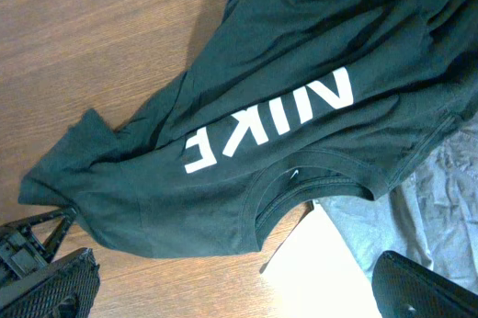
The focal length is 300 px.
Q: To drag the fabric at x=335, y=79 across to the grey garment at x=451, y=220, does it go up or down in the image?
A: Down
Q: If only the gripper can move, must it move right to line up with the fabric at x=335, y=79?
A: Yep
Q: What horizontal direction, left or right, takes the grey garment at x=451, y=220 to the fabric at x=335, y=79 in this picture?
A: Left
